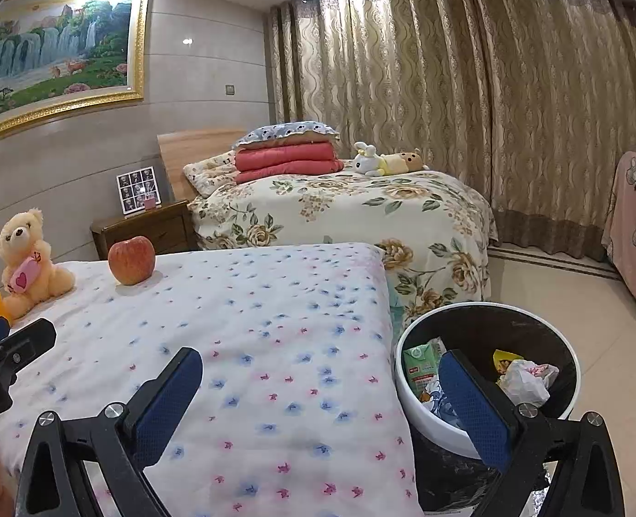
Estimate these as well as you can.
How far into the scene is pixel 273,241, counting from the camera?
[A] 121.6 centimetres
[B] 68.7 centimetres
A
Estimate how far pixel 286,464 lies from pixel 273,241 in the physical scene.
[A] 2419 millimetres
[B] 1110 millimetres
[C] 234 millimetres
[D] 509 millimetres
B
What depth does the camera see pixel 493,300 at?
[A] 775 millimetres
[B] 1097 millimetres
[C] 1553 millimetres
B
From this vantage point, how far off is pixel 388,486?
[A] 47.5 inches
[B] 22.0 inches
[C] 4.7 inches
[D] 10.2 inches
C
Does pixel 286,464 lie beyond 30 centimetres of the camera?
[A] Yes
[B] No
B
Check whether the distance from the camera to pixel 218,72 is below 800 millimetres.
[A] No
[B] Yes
A
